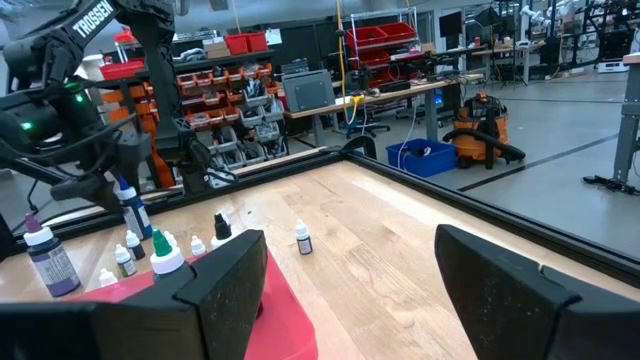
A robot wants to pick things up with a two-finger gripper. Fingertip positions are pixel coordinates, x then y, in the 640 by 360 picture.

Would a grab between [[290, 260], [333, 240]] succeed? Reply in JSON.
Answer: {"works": false, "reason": "misses"}

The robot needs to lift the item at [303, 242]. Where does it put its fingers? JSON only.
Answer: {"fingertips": [[291, 244], [318, 240]]}

